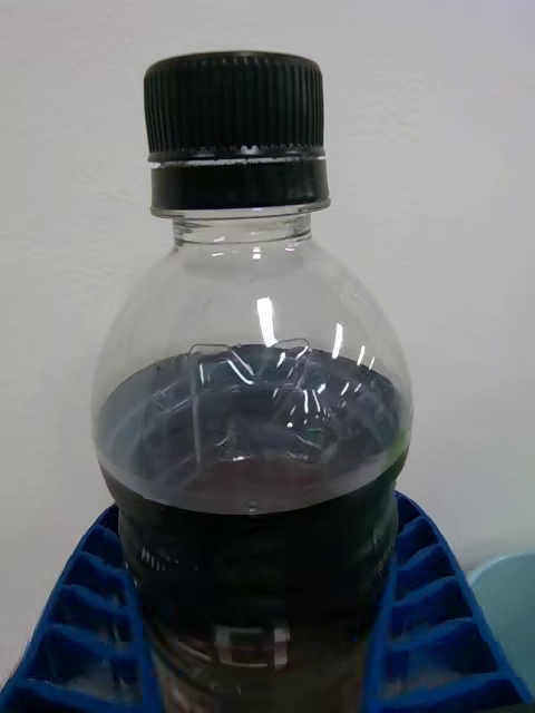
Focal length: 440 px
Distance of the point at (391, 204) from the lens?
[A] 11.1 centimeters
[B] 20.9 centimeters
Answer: B
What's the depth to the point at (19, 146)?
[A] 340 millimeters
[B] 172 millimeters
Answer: B
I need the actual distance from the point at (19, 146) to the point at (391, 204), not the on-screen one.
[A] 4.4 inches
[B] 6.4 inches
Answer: B
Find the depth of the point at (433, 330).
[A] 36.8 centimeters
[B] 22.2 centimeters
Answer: B
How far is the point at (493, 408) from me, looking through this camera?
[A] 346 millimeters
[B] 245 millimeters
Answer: B
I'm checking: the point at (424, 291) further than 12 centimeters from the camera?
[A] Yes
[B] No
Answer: A
